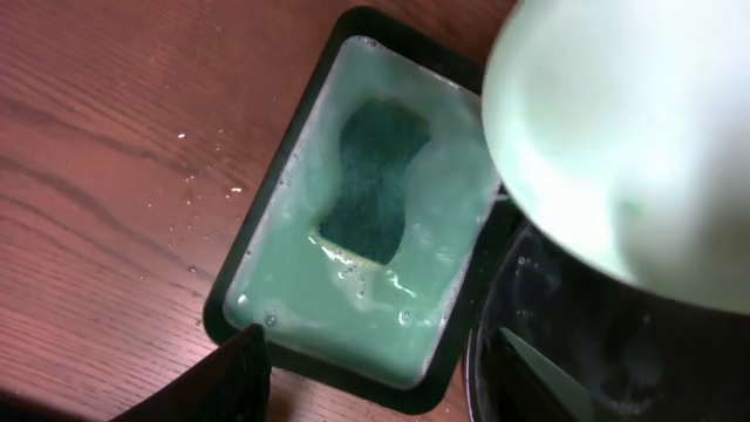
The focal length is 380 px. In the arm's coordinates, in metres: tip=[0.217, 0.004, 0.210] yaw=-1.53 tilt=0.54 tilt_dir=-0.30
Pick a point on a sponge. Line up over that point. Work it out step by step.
Sponge: pixel (383, 133)
Spot straight below the gripper: (322, 267)
Offset right in the image ~ 0.048 m
Offset up in the image ~ 0.109 m
Image right, in the arm's axes = (cos(yaw), sin(yaw)) = (cos(-1.53), sin(-1.53)) = (0.041, -0.999)
Image up, in the arm's axes = (-sin(yaw), cos(yaw)) = (0.999, 0.041)
Move = offset right * image right + offset up * image up = 0.048 * (0.041, -0.999) + 0.109 * (0.999, 0.041) = (0.111, -0.043) m
New position = tip + move = (0.217, 0.004) + (0.111, -0.043) = (0.328, -0.039) m
Length of the move = sqrt(0.111**2 + (-0.043)**2) = 0.119 m
Lined up before moving (within 0.02 m)? 0.119 >= 0.02, so no
